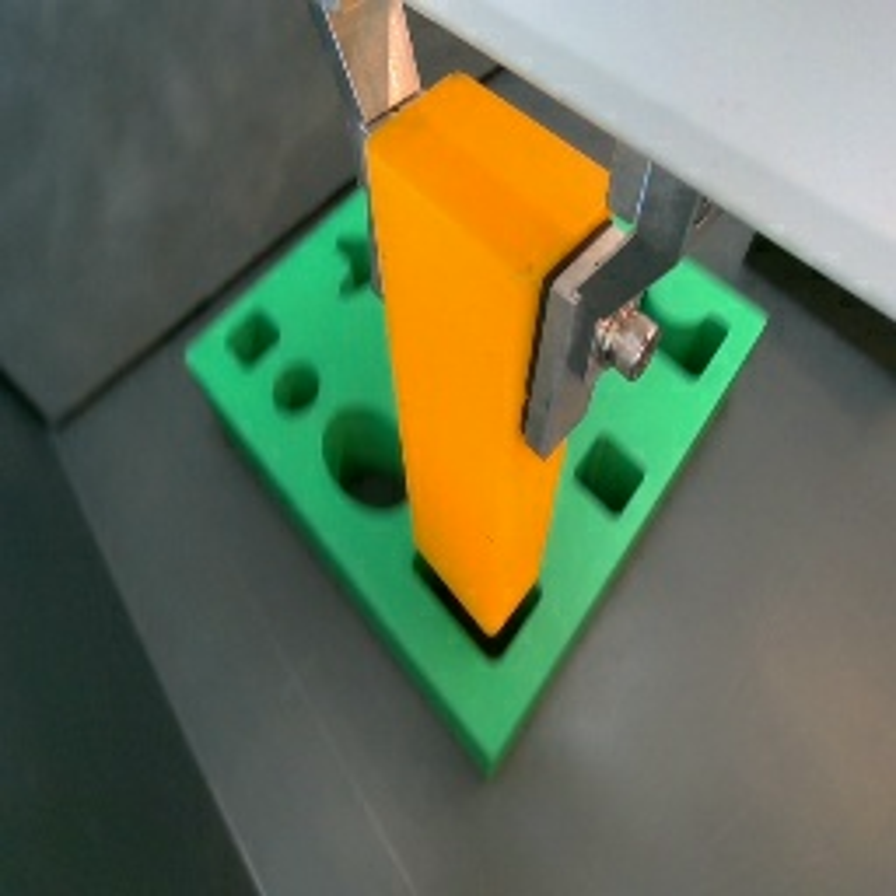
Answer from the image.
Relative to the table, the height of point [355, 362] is 0.050 m.
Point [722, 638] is 0.000 m above the table.
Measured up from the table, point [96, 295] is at 0.031 m.
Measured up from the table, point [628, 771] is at 0.000 m.
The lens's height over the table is 0.281 m.
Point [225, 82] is 0.068 m above the table.
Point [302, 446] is 0.050 m above the table.
